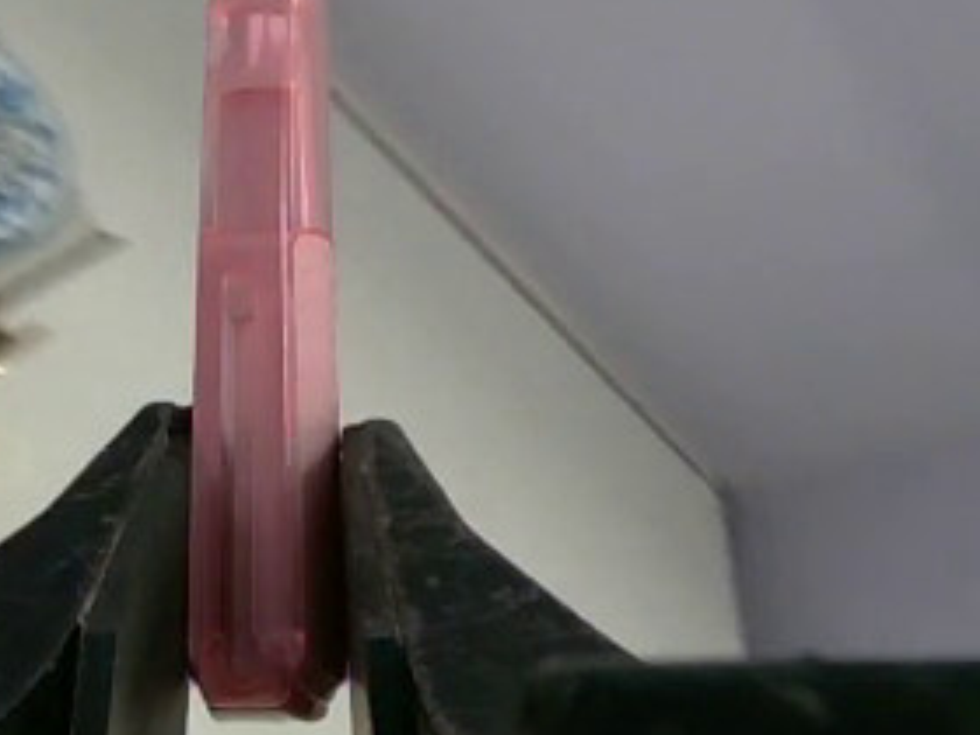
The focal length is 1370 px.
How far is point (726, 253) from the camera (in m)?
0.830
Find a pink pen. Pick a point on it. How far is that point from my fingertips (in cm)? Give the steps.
Where the fingertips would meet: pixel (270, 438), depth: about 14.9 cm
Pink pen: pixel (264, 390), depth: about 12.7 cm
Forward = object depth - fingertip depth = 12.7 - 14.9 = -2.2 cm
Right of the fingertips: about 0.0 cm
Down from the fingertips: about -0.7 cm
Total distance = sqrt(forward^2 + right^2 + down^2) = sqrt((-2.2)^2 + 0.0^2 + (-0.7)^2) = 2.3 cm
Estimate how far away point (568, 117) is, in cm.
74.3
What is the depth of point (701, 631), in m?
0.852
